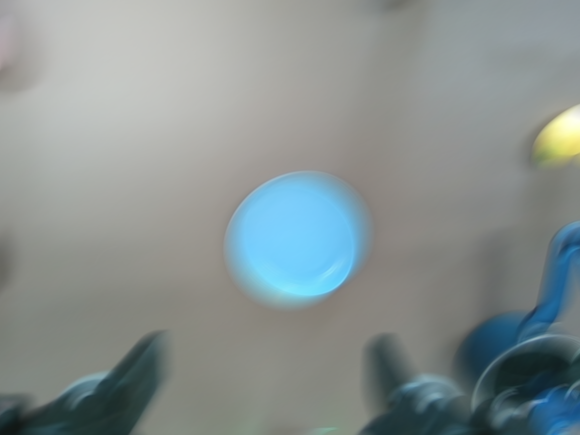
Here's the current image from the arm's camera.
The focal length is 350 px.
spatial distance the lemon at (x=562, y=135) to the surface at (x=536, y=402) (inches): 15.2
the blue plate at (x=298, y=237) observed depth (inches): 21.8
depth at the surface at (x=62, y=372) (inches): 24.5
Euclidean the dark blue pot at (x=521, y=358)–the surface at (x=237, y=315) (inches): 17.3
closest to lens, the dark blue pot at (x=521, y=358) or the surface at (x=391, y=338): dark blue pot at (x=521, y=358)
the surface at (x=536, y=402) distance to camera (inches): 20.0
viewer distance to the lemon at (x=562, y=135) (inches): 19.0
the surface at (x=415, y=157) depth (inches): 20.8
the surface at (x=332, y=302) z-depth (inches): 23.0
